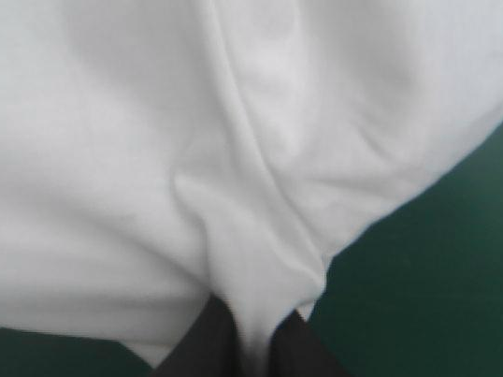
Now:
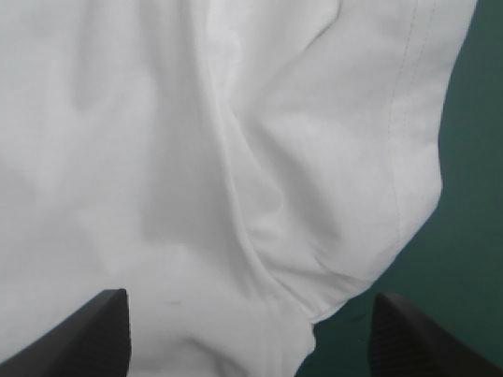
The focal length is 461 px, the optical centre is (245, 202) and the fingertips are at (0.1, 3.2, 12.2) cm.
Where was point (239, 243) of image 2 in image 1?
[222, 102]
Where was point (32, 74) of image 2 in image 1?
out of view
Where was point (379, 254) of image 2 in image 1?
[475, 123]
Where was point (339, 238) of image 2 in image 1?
[413, 86]
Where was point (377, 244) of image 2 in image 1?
[478, 101]
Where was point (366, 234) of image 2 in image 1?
[464, 78]
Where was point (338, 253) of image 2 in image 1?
[406, 120]
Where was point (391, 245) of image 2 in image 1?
[499, 103]
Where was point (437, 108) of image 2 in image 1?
out of view
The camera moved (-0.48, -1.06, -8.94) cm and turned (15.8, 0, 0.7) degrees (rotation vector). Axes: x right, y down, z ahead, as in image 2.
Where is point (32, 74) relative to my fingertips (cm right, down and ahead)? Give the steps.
Match in image 1: out of view, so can't triangulate
Depth by eye ≈ 20.9 cm
Right of the camera = (x − centre x) × depth / focal length = (32 − 245) × 20.9 / 461 = -9.7 cm
Down from the camera = (y − centre y) × depth / focal length = (74 − 202) × 20.9 / 461 = -5.8 cm
From the fingertips = (right, down, depth) − fingertips = (-9.7, -5.8, 20.9) − (0.1, 3.2, 12.2) = (-9.8, -9.0, 8.7) cm
Is that point where the fingertips would close? no
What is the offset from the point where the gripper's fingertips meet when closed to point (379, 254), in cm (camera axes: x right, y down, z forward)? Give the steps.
Match in image 1: (475, 123)
Lens distortion: small
Without the rotation = (475, 123) rotated by (-15.8, 0, -0.7) degrees = (473, 248)
Parallax in x = 473 − 379 = 94 px
Pixels from centre = 473 − 245 = 228 px
Depth = (focal length × move right − pixels from centre × move ahead) / parallax = (461 × (-0.48) − 228 × (-8.94)) / 94 = (-221.28 − (-2038.32)) / 94 = 1817.04 / 94 = 19.3 cm
Right of the camera = (x − centre x) × depth / focal length = (379 − 245) × 19.3 / 461 = 5.6 cm
Down from the camera = (y − centre y) × depth / focal length = (254 − 202) × 19.3 / 461 = 2.2 cm
From the fingertips = (right, down, depth) − fingertips = (5.6, 2.2, 19.3) − (0.1, 3.2, 12.2) = (5.5, -1.0, 7.1) cm
Is that point where the fingertips would close? no
